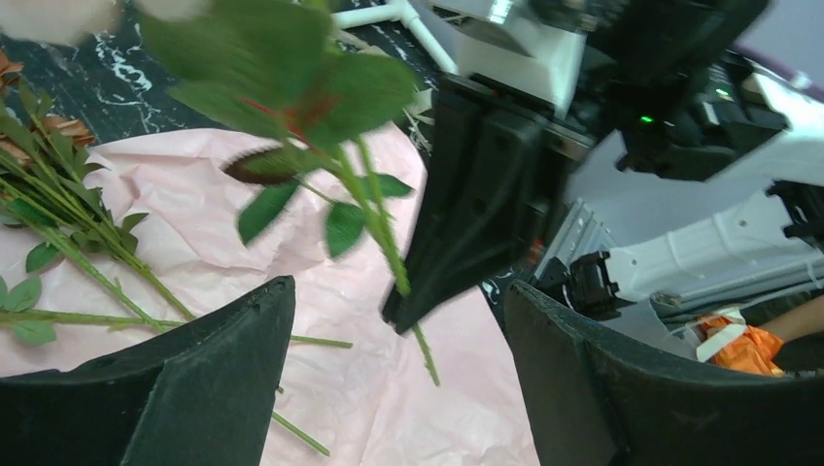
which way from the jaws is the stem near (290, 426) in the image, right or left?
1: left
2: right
1
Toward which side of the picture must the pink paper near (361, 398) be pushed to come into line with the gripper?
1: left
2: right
2
